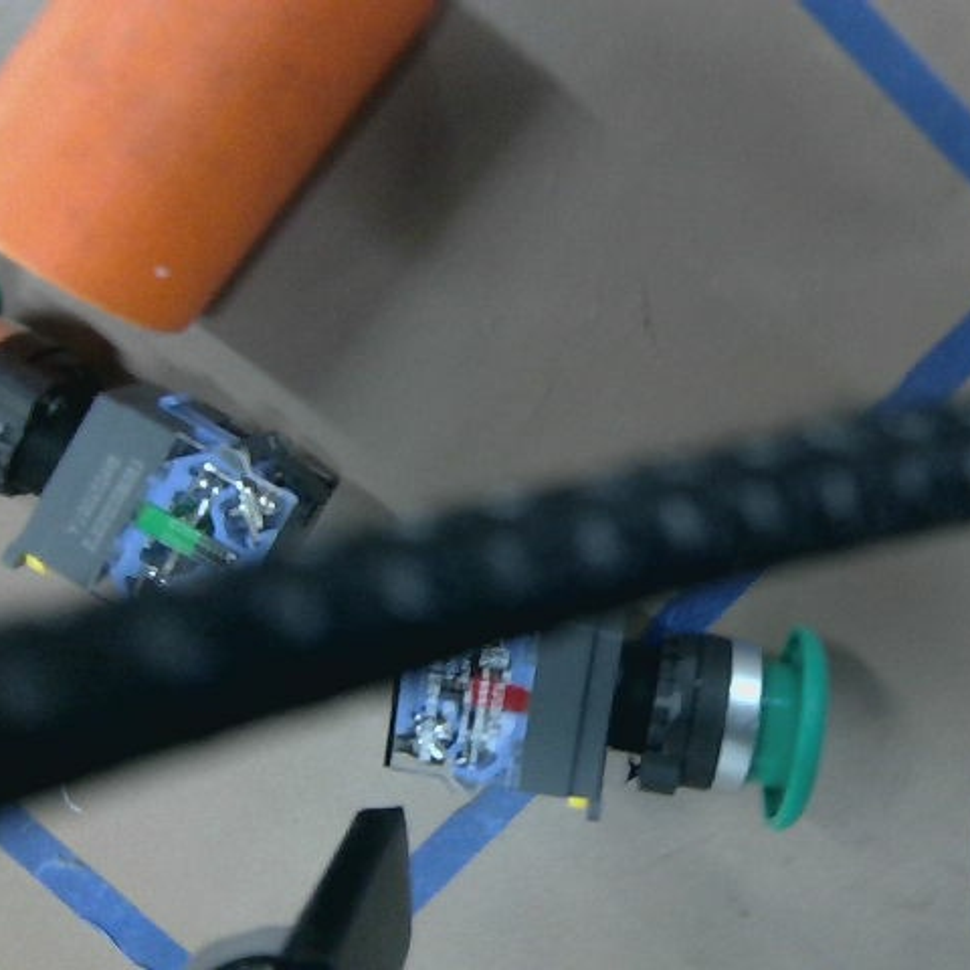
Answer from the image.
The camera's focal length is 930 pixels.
<question>What up/down adjustment of the end effector, in its own frame, centers it on the orange cylinder @ (144, 136)? Use centimeters. Tell me briefly.</question>
<answer>Shift 11.3 cm up to line up.</answer>
<question>What's the horizontal offset of the orange cylinder @ (144, 136) from the tool tip in this view? Use centimeters. Tell me briefly.</question>
<answer>That's 8.5 cm to the left.</answer>
